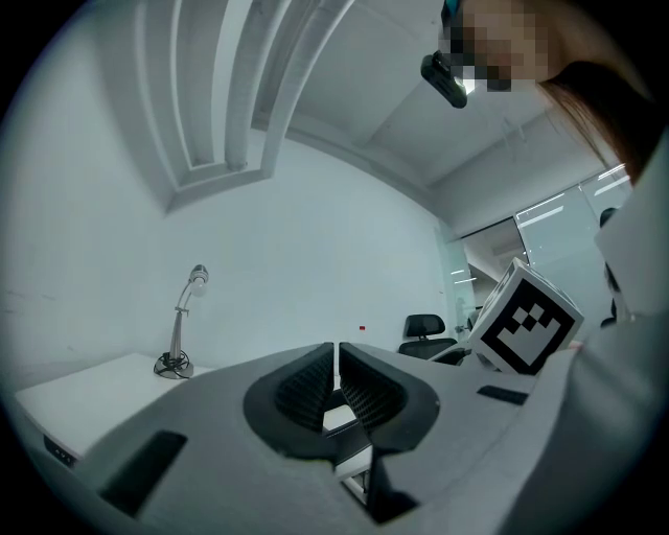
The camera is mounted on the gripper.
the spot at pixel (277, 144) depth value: 72.5 cm
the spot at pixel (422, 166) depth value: 239.6 cm
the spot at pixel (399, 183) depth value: 215.6 cm
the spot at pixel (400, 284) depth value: 125.6 cm
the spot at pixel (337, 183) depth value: 122.1 cm
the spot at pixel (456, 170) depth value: 239.2 cm
